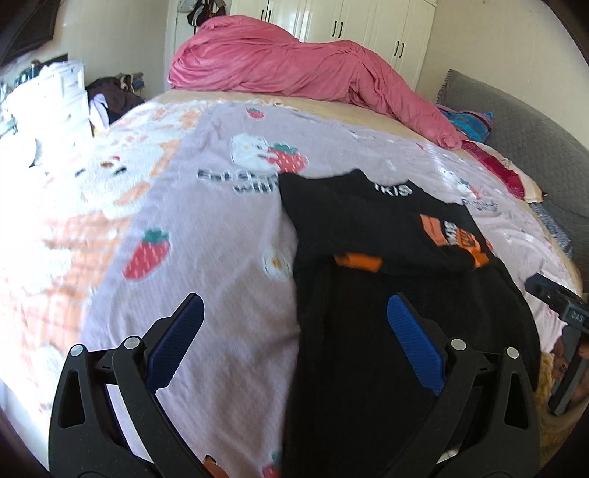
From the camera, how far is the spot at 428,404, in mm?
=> 134 mm
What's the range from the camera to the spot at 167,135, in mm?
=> 442 mm
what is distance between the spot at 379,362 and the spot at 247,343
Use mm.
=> 112 mm
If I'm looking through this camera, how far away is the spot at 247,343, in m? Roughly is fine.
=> 0.16 m
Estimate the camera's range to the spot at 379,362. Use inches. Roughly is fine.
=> 6 in
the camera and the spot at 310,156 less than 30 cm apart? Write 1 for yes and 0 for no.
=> 0
